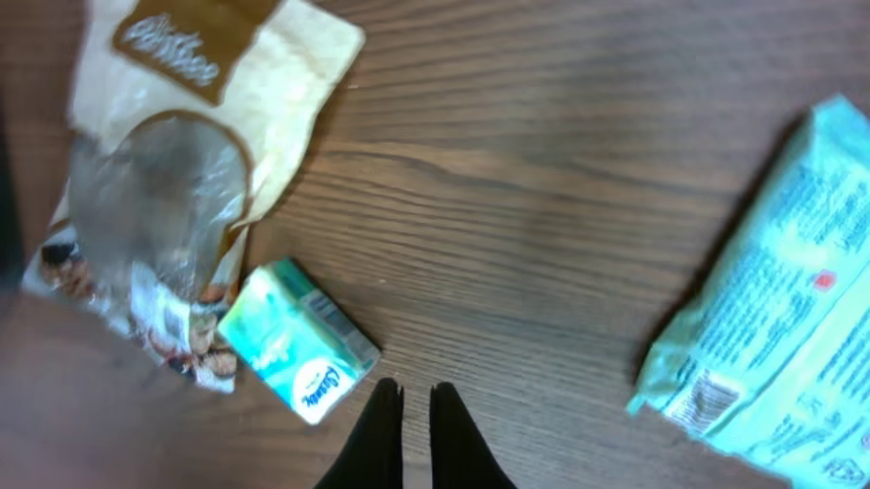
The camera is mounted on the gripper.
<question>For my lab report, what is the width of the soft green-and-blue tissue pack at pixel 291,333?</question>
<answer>around 3.0 in</answer>
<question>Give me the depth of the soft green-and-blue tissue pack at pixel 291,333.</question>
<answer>around 8.6 in</answer>
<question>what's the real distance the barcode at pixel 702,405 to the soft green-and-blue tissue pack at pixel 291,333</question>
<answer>around 7.0 in</answer>
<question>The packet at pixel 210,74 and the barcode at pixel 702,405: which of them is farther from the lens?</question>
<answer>the packet</answer>
